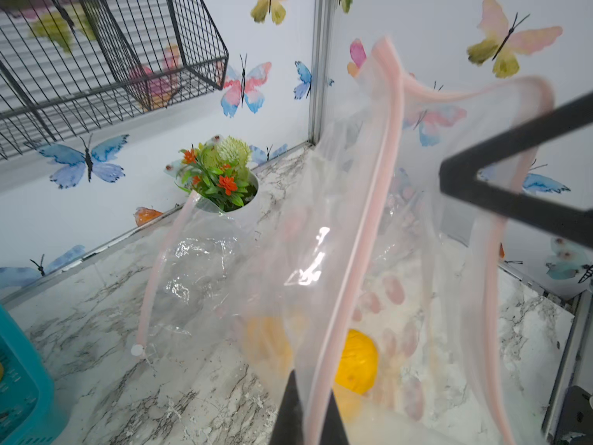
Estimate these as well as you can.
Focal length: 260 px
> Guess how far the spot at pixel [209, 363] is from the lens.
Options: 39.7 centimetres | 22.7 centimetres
39.7 centimetres
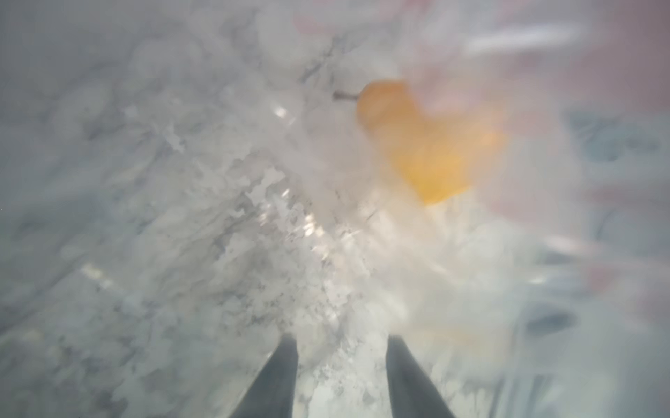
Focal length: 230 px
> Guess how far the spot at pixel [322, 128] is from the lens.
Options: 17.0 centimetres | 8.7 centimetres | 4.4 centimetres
17.0 centimetres
